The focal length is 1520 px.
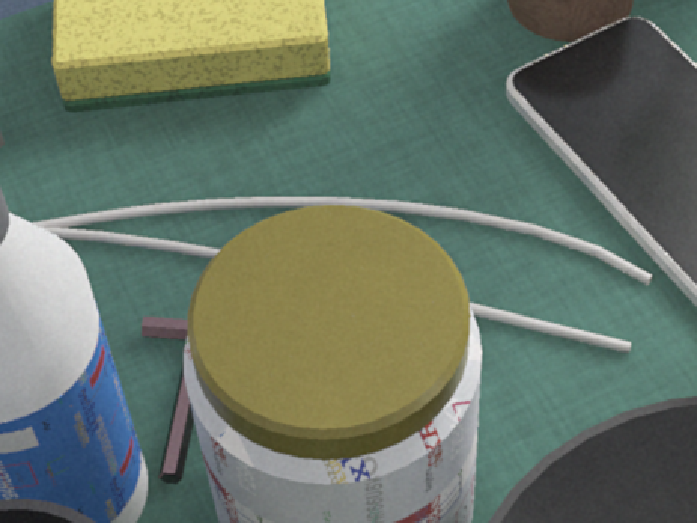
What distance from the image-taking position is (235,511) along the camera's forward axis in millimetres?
442

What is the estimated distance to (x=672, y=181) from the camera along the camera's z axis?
22.32 inches

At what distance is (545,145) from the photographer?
0.59m

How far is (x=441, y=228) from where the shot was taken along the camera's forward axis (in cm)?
56.9

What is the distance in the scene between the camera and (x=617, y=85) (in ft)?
1.96

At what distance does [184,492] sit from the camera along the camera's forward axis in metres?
0.51

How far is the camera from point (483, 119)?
0.60 metres

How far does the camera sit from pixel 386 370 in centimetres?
39.9

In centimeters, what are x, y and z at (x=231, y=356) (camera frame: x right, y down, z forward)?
(-3.1, 2.5, 40.4)

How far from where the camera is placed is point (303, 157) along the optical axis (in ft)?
1.95
